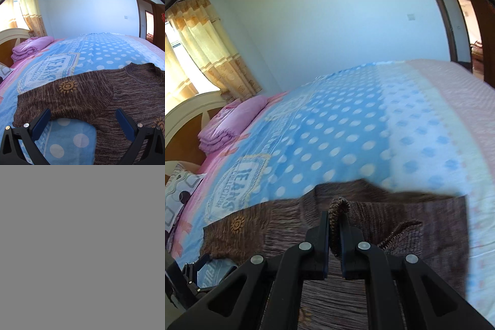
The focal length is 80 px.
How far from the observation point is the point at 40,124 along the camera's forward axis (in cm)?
7.1

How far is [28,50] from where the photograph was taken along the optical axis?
658 mm

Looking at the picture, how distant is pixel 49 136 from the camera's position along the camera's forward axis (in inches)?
4.85

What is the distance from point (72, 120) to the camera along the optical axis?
0.15m

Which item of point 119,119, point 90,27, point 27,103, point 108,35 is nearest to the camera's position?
point 119,119

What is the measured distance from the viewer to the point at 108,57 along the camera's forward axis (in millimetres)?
344

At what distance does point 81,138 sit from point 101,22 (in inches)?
86.41

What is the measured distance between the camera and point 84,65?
30.5cm

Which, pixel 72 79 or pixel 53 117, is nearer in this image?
pixel 53 117

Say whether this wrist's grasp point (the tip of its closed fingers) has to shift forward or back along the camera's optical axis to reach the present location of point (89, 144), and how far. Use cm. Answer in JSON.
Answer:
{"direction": "back", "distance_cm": 2.0}

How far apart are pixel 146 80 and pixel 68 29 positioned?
215.2cm

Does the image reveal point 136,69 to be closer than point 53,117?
No

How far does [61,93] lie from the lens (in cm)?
20.4

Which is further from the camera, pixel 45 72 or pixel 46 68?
pixel 46 68

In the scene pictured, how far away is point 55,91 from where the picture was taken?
0.21m

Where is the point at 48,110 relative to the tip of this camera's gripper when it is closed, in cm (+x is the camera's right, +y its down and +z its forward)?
(-4.9, -0.3, -3.0)

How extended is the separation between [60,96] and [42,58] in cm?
41.0

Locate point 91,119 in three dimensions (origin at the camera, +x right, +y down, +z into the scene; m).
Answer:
(0.017, 0.073, 0.140)

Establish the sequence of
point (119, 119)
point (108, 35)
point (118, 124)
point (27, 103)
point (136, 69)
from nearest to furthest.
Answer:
point (119, 119)
point (118, 124)
point (27, 103)
point (136, 69)
point (108, 35)

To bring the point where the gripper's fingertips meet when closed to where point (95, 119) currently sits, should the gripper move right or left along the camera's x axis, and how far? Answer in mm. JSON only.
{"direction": "right", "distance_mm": 25}

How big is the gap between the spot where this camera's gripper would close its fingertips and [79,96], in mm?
64

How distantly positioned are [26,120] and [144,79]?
0.36 meters

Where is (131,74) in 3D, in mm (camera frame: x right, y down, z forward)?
(164, -28, 221)

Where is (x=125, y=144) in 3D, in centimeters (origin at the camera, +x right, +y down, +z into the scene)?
(8.0, 11.2, 9.2)

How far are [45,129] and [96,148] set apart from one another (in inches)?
4.50

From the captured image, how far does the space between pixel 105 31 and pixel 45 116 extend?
218.2 cm

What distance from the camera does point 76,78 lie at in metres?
0.25
